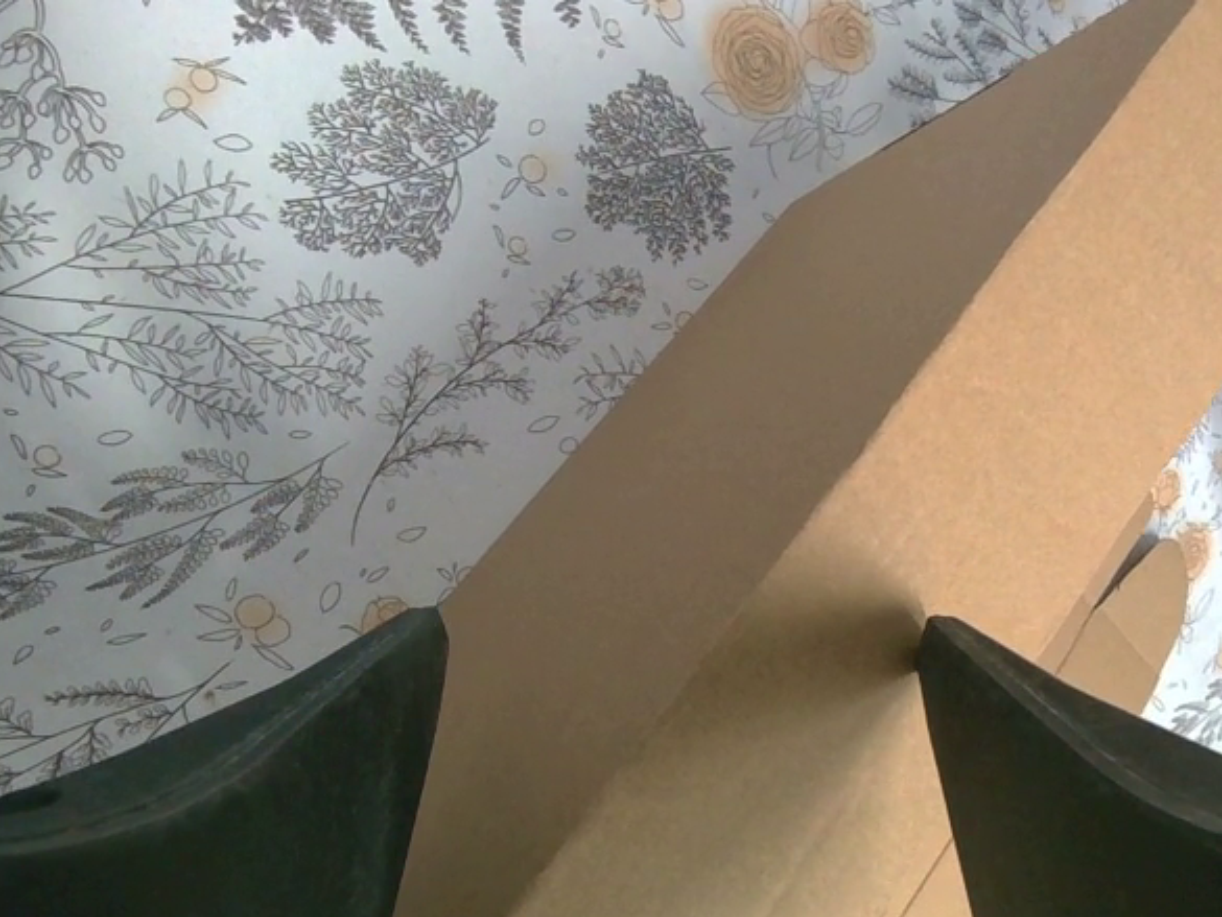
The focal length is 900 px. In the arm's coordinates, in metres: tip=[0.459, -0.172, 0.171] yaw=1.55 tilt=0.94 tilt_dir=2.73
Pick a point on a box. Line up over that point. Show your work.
Box: at (867, 464)
Spot straight below the gripper: (684, 623)
Offset right in the picture: about 0.024 m
Offset up in the picture: about 0.027 m
Picture right, in the arm's axes = (cos(yaw), sin(yaw)) = (cos(1.55), sin(1.55)) = (0.021, 1.000)
Picture up, in the arm's axes = (-sin(yaw), cos(yaw)) = (-1.000, 0.021)
Move = offset right * picture right + offset up * picture up = 0.024 * (0.021, 1.000) + 0.027 * (-1.000, 0.021) = (-0.026, 0.025) m
Goal = tip + move = (0.459, -0.172) + (-0.026, 0.025) = (0.433, -0.147) m
Distance to move = sqrt((-0.026)^2 + 0.025^2) = 0.036 m
Already lined up (within 0.02 m)? 0.036 >= 0.02, so no
